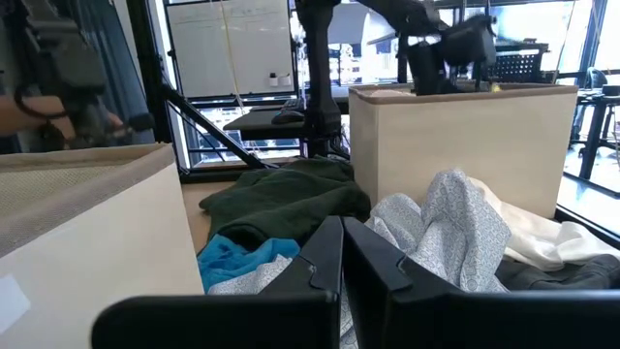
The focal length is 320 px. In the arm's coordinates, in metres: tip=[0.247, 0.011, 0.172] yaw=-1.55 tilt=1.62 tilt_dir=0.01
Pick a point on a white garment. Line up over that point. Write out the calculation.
White garment: pixel (549, 243)
Spot straight below the gripper: below the image
Offset right in the image ~ 0.283 m
Offset up in the image ~ 0.252 m
Image right, in the arm's axes = (cos(yaw), sin(yaw)) = (cos(-1.55), sin(-1.55)) = (0.021, -1.000)
Image up, in the arm's axes = (-sin(yaw), cos(yaw)) = (1.000, 0.021)
Move = offset right * image right + offset up * image up = 0.283 * (0.021, -1.000) + 0.252 * (1.000, 0.021) = (0.258, -0.278) m
Goal = tip + move = (0.247, 0.011) + (0.258, -0.278) = (0.505, -0.267) m
Distance to move = sqrt(0.258**2 + (-0.278)**2) = 0.379 m
Already lined up (within 0.02 m)? 0.379 >= 0.02, so no
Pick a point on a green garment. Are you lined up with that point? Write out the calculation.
Green garment: pixel (287, 206)
Spot straight below the gripper: below the image
Offset right in the image ~ -0.057 m
Offset up in the image ~ 0.341 m
Image right, in the arm's axes = (cos(yaw), sin(yaw)) = (cos(-1.55), sin(-1.55)) = (0.021, -1.000)
Image up, in the arm's axes = (-sin(yaw), cos(yaw)) = (1.000, 0.021)
Move = offset right * image right + offset up * image up = -0.057 * (0.021, -1.000) + 0.341 * (1.000, 0.021) = (0.340, 0.064) m
Goal = tip + move = (0.247, 0.011) + (0.340, 0.064) = (0.587, 0.075) m
Distance to move = sqrt(0.340**2 + 0.064**2) = 0.346 m
Lined up (within 0.02 m)? 0.346 >= 0.02, so no
